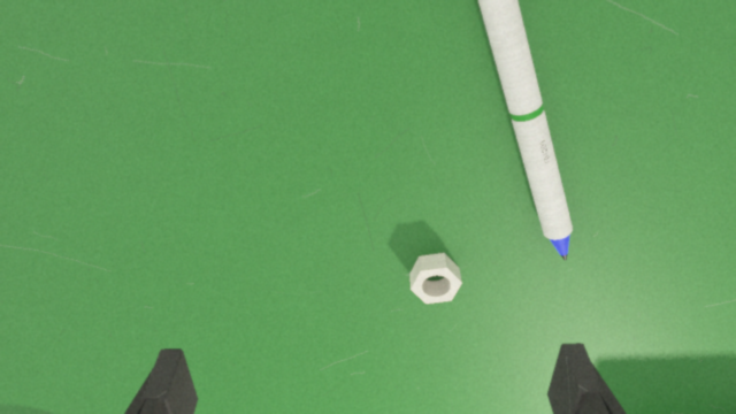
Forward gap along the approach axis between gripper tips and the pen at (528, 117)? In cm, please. ~5.7 cm
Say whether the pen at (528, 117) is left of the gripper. no
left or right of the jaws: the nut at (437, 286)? right
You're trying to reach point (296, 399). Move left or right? left
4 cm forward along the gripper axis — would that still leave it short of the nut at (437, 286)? yes
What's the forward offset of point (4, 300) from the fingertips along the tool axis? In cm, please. ~6.8 cm
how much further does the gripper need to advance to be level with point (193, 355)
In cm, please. ~6.6 cm
